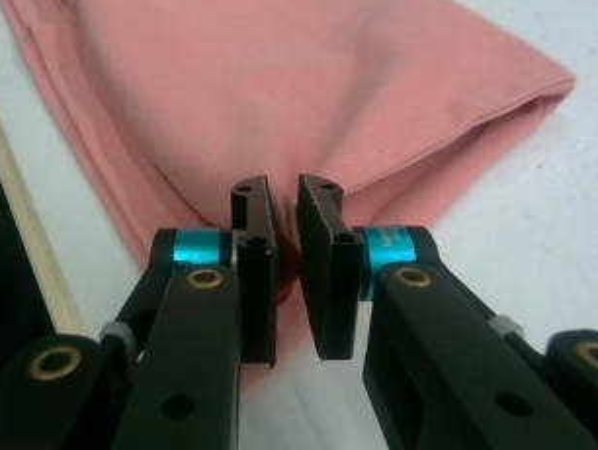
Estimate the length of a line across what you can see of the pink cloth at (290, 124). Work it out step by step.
Physical size ≈ 19.4 cm
Edges: (57, 124), (538, 124)
Size in pixels = 538 - 57 = 481 px
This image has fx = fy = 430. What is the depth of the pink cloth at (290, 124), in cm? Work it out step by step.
Distance from the camera = focal length * physical size / size in pixels = 430 * 19.4 / 481 = 17.3 cm
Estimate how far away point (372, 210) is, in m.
0.143
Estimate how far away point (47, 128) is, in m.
0.169
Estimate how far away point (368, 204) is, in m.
0.143
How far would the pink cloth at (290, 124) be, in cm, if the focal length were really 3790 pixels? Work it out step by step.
Distance from the camera = focal length * physical size / size in pixels = 3790 * 19.4 / 481 = 152.9 cm
